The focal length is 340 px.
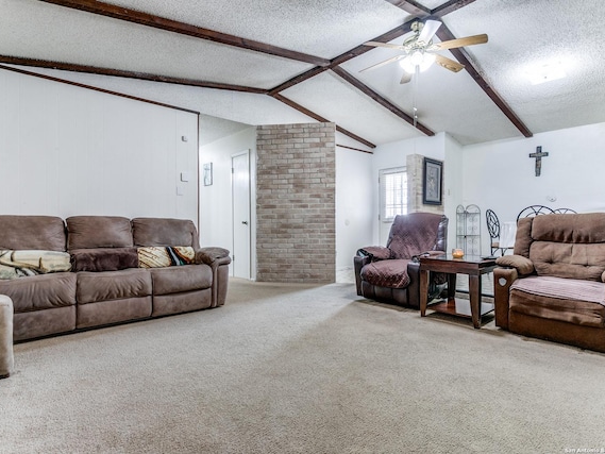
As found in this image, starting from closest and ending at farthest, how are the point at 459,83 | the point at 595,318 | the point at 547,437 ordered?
the point at 547,437 < the point at 595,318 < the point at 459,83

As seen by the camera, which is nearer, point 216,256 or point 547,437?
point 547,437

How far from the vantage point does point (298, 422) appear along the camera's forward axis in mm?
1509

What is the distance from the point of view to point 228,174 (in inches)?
238

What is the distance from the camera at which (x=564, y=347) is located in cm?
233

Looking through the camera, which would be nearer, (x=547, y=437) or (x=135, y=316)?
(x=547, y=437)

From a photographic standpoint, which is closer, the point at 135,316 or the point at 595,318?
the point at 595,318

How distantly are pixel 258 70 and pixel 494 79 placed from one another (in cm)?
324

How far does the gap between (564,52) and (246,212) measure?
4675mm

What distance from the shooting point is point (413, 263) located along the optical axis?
136 inches

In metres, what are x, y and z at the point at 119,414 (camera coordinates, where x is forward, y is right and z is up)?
(1.62, -0.85, -0.87)

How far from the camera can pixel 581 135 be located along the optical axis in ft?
18.4

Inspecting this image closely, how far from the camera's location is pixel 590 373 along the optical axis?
6.27ft

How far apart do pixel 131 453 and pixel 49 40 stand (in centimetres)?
367

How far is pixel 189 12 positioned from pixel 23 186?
2.44m

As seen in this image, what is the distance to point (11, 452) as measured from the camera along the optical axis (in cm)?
137

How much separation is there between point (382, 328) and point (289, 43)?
3248 mm

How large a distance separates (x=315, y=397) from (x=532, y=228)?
105 inches

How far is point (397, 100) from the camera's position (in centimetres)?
559

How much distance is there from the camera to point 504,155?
6.48 m

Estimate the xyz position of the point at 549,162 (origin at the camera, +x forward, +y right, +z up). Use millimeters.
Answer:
(5953, 4430, 1163)

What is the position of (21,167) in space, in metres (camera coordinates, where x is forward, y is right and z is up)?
(3.62, -2.87, 0.61)

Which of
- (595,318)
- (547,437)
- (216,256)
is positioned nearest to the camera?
(547,437)
